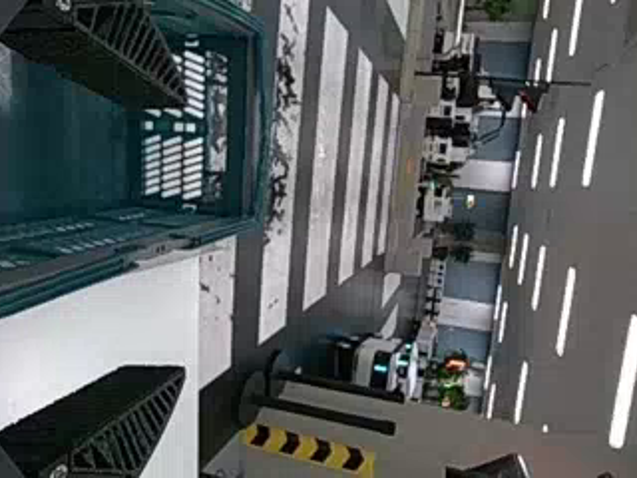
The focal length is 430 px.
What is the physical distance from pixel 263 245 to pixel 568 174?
602.7cm

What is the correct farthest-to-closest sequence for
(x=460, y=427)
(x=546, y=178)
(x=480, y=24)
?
(x=480, y=24) → (x=546, y=178) → (x=460, y=427)

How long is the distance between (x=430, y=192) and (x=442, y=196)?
355mm

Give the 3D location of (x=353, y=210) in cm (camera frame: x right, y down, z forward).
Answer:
(36.2, -29.6, 441.3)

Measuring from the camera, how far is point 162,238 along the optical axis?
0.353 m

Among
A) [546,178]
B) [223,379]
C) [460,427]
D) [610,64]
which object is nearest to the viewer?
[223,379]

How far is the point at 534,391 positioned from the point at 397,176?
4365 millimetres

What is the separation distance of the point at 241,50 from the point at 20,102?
196 mm

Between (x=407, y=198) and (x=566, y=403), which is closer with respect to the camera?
(x=566, y=403)

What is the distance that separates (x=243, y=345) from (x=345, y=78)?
236.3 centimetres

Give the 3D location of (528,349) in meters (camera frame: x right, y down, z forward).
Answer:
(4.039, 2.131, 8.007)

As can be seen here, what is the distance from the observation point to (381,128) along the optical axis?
523.4 cm

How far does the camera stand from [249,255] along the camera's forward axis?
7.953ft

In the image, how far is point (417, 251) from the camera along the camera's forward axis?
6889 mm

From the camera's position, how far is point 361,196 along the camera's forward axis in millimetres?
4710

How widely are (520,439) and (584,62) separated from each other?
622.8cm

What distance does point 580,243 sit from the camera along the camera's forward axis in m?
5.519

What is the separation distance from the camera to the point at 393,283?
767.9 cm

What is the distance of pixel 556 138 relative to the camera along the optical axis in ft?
25.692

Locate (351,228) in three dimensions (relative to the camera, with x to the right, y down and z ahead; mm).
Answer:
(344, -113, 4448)

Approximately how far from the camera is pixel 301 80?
9.117 ft

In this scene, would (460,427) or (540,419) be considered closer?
(460,427)

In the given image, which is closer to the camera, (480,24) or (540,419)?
(540,419)
